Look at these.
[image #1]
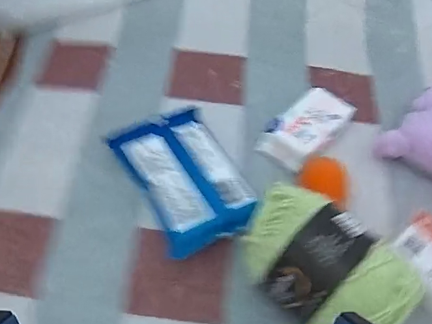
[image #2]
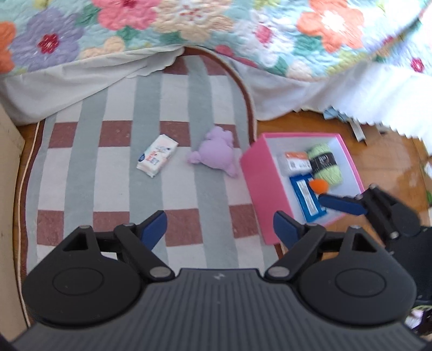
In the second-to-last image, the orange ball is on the right.
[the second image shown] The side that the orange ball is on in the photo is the right.
